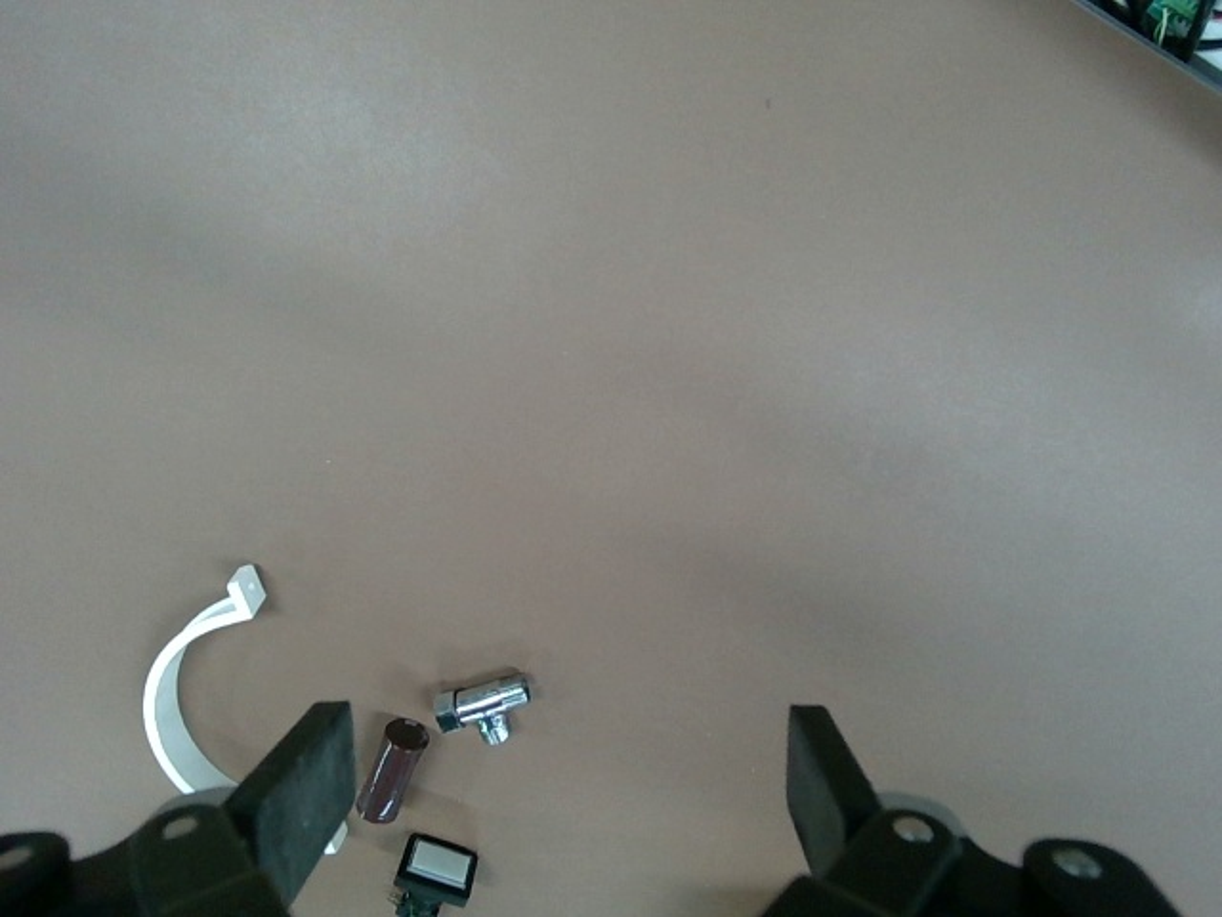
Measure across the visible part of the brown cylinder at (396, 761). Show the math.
Actual size ≈ 6.8 cm
Edge pixels: (372, 822), (412, 721)
Size in the image = √((412 - 372)² + (822 - 721)²) = 109 px
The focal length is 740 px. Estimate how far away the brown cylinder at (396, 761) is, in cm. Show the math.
Distance = focal length × actual size / size in the image = 740 × 6.8 / 109 = 46.2 cm
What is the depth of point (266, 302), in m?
0.412
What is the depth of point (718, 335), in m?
0.424
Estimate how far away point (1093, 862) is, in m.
0.097
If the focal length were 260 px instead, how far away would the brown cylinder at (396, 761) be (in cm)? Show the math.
Distance = focal length × actual size / size in the image = 260 × 6.8 / 109 = 16.2 cm
